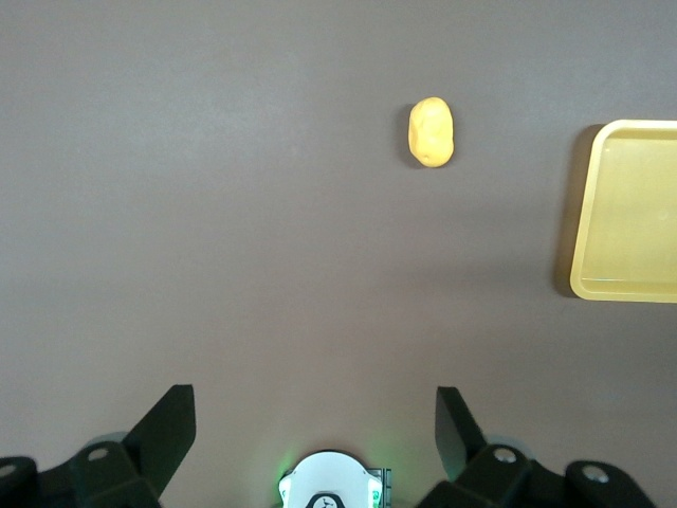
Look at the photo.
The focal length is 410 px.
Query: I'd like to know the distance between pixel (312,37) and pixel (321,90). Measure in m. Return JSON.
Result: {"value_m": 0.071}
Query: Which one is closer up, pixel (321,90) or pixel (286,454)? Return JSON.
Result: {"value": "pixel (321,90)"}
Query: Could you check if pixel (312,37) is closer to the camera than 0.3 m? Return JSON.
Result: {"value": false}
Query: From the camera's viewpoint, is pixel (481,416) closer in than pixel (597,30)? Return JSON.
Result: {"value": false}
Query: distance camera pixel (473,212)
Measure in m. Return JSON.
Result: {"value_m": 0.615}
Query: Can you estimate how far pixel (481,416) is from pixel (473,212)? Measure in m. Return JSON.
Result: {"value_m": 0.348}
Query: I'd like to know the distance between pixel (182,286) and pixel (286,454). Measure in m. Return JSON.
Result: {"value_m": 0.352}
